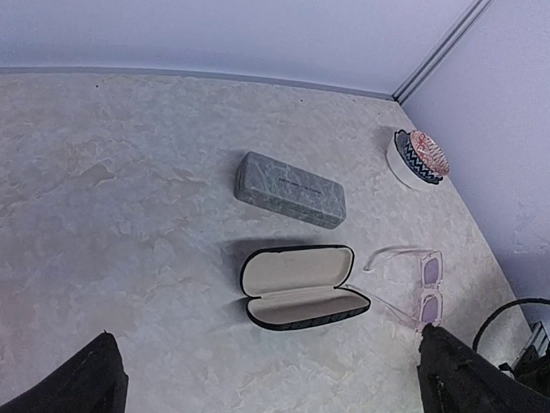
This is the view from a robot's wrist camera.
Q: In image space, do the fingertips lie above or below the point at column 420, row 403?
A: Above.
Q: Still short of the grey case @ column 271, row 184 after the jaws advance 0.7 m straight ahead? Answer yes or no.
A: No.
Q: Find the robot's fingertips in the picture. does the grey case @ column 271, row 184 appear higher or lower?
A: Higher.
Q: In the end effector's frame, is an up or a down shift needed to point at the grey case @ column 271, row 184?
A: Down.
